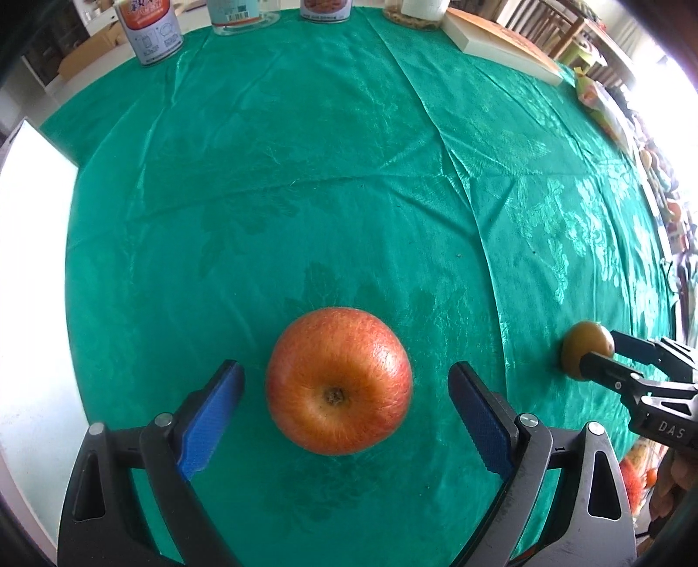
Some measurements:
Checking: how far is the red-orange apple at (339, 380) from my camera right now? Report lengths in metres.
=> Approx. 0.094 metres
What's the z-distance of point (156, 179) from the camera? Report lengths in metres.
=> Approx. 0.152 metres
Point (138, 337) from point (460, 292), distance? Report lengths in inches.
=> Approx. 8.3 inches
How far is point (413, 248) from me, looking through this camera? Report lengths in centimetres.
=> Approx. 16.2 centimetres
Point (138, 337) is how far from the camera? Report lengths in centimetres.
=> Approx. 13.5 centimetres
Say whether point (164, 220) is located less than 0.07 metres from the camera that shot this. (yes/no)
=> No
